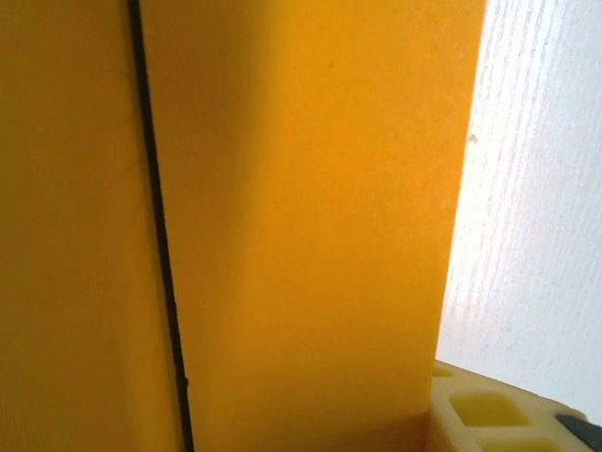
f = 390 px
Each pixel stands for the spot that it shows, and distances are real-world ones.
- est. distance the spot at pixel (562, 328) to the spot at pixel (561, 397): 4.4 cm.
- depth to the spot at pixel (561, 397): 20.2 cm.
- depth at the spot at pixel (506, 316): 18.5 cm.
